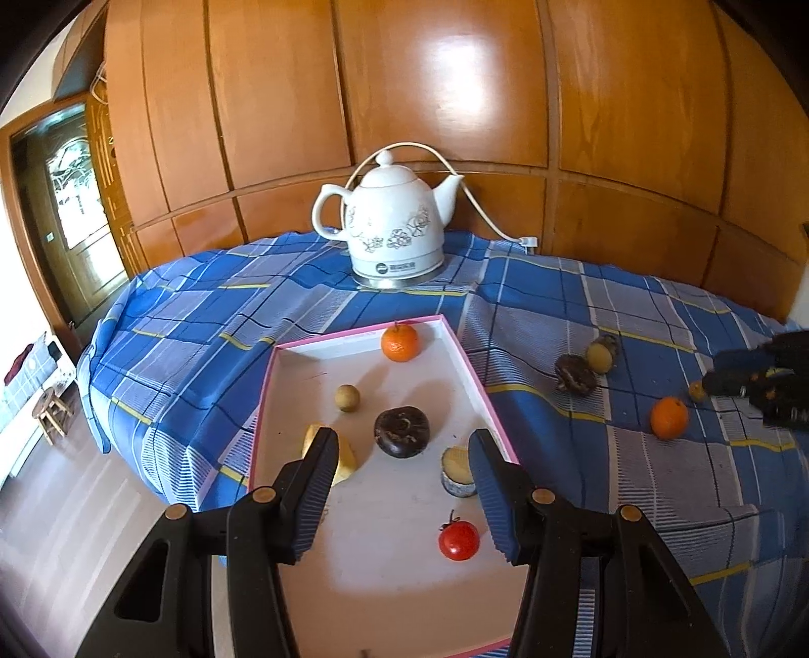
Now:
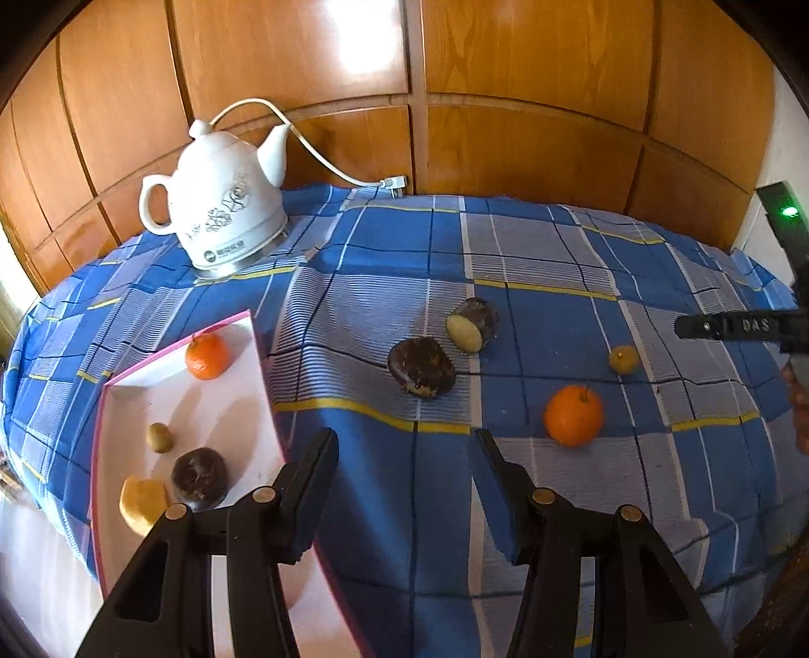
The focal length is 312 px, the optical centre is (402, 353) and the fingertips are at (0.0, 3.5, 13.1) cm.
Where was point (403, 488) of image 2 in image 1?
[570, 449]
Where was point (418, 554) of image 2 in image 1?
[586, 494]
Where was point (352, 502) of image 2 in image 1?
[543, 455]
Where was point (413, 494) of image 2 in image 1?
[575, 455]
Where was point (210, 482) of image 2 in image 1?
[421, 431]
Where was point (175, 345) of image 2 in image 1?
[351, 331]
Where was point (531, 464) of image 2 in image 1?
[643, 448]
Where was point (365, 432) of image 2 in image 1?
[545, 409]
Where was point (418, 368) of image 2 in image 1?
[579, 371]
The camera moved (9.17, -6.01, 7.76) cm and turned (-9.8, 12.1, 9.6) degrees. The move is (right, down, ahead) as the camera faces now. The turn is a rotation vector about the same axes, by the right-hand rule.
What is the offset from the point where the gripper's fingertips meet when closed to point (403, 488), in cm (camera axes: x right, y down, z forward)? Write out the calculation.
Match in image 1: (570, 449)
Lens distortion: large, but it mostly cancels out here
With the camera's turn undone = (570, 449) rotated by (9.8, -12.1, -9.6) degrees = (497, 367)
Parallax in y = 367 - 488 = -121 px
Pixels from centre = 367 - 353 = 14 px
Depth = (focal length · move down - pixels from centre · move ahead) / parallax = (312 · (-6.01) - 14 · 7.76) / (-121) = (-1875.12 - 108.64) / (-121) = -1983.76 / (-121) = 16.4 cm
Right of the camera ≈ 0.0 cm
Down from the camera ≈ 7.6 cm
Offset = (right, down, depth) - fingertips = (0.0, 7.6, 16.4) - (0.0, 3.5, 13.1) = (0.0, 4.1, 3.3) cm
Is that point where the fingertips would close? no
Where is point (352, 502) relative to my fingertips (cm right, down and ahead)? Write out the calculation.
Match in image 1: (543, 455)
Lens distortion: large, but it mostly cancels out here
With the camera's turn undone = (543, 455) rotated by (9.8, -12.1, -9.6) degrees = (475, 377)
Parallax in y = 377 - 502 = -125 px
Pixels from centre = 377 - 353 = 24 px
Depth = (focal length · move down - pixels from centre · move ahead) / parallax = (312 · (-6.01) - 24 · 7.76) / (-125) = (-1875.12 - 186.24) / (-125) = -2061.36 / (-125) = 16.5 cm
Right of the camera ≈ -2.9 cm
Down from the camera ≈ 8.6 cm
Offset = (right, down, depth) - fingertips = (-2.9, 8.6, 16.5) - (0.0, 3.5, 13.1) = (-2.9, 5.1, 3.4) cm
Is that point where the fingertips would close? no
